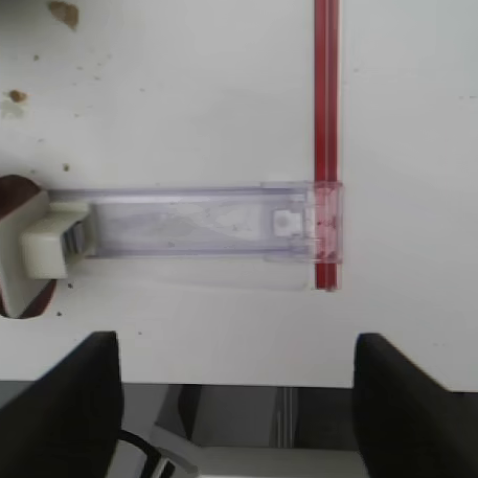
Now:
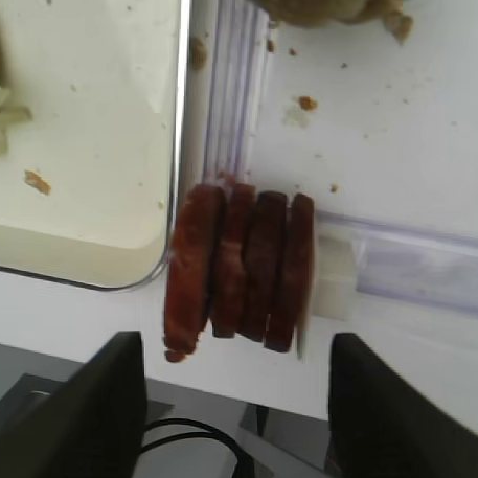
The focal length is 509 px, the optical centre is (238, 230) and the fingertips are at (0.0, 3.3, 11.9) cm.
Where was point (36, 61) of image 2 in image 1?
out of view
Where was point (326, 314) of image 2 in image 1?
[39, 275]
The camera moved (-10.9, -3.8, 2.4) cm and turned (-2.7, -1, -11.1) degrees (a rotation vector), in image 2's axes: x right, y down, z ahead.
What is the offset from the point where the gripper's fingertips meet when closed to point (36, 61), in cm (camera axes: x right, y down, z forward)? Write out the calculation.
Match in image 1: out of view, so can't triangulate
Depth by eye ≈ 21.6 cm
Right of the camera = (x - centre x) · depth / focal length = (36 - 238) · 21.6 / 509 = -8.6 cm
Down from the camera = (y - centre y) · depth / focal length = (61 - 230) · 21.6 / 509 = -7.2 cm
Offset = (right, down, depth) - fingertips = (-8.6, -7.2, 21.6) - (0.0, 3.3, 11.9) = (-8.6, -10.5, 9.7) cm
Between the fingers? no
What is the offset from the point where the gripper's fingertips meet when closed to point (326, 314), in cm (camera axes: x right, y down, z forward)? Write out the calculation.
Match in image 1: (39, 275)
Lens distortion: small
Without the rotation = (39, 275) rotated by (2.7, 1, 11.1) degrees = (47, 213)
Disparity in x = 47 - 326 = -279 px
Pixels from centre = 47 - 238 = -191 px
Depth = (focal length · move right - pixels from centre · move ahead) / disparity = (509 · (-10.9) - (-191) · 2.4) / (-279) = (-5548.1 - (-458.4)) / (-279) = -5089.7 / (-279) = 18.2 cm
Right of the camera = (x - centre x) · depth / focal length = (326 - 238) · 18.2 / 509 = 3.1 cm
Down from the camera = (y - centre y) · depth / focal length = (314 - 230) · 18.2 / 509 = 3.0 cm
Offset = (right, down, depth) - fingertips = (3.1, 3.0, 18.2) - (0.0, 3.3, 11.9) = (3.1, -0.3, 6.3) cm
Between the fingers? no
